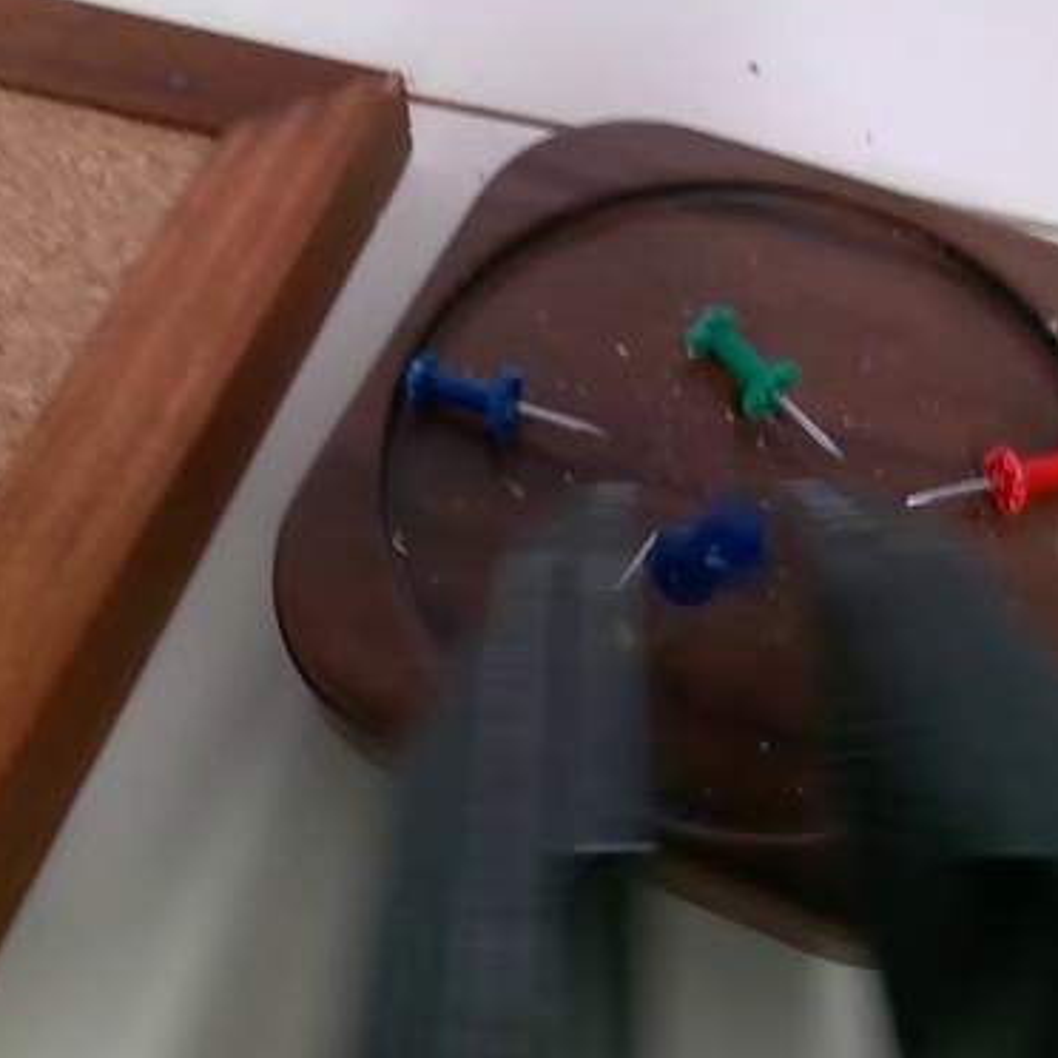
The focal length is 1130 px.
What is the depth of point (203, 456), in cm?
13.3
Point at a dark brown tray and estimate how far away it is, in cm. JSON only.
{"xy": [951, 334], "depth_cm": 14.9}
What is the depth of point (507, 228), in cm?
15.1
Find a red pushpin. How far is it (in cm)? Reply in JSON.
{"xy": [1013, 482], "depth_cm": 13.4}
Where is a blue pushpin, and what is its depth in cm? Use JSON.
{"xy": [692, 561], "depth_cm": 11.8}
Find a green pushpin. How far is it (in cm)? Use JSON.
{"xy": [718, 339], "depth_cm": 14.5}
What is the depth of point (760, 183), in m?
0.159
